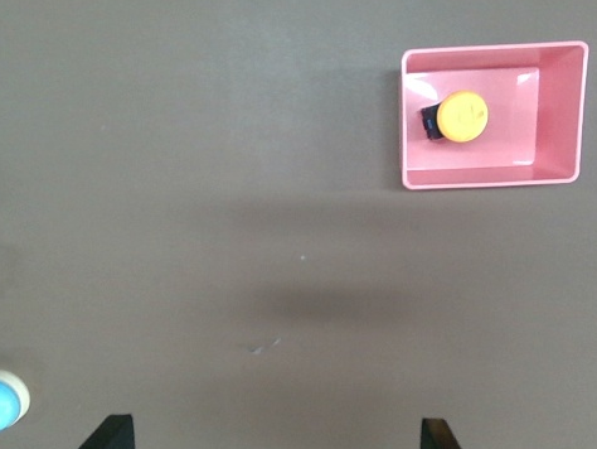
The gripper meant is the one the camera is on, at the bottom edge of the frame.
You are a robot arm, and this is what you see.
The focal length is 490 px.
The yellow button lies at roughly 375 mm from the camera.
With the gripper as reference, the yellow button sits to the right.
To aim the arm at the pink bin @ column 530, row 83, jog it 212 mm to the right and 181 mm up.
